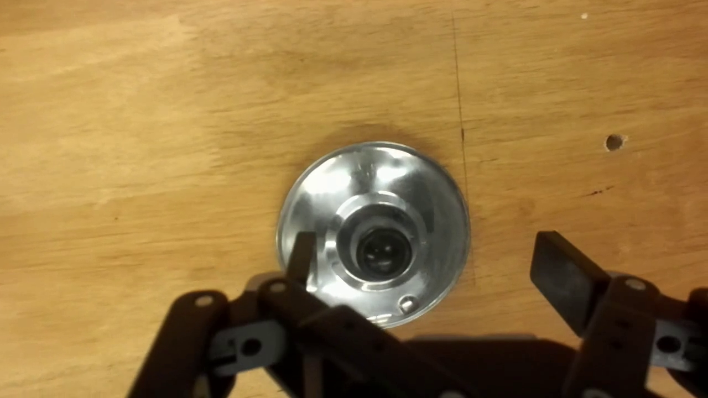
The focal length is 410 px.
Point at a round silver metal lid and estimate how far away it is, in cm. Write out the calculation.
Location: (377, 199)
Endpoints: (295, 183), (458, 276)
Size in pixels = √((458 - 295)² + (276 - 183)²) = 188 px
True size ≈ 9.0 cm
Distance = focal length · true size / size in pixels = 410 · 9.0 / 188 = 19.6 cm
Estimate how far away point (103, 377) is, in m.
0.203
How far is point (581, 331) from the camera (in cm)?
13.1
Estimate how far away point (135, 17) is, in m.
0.174
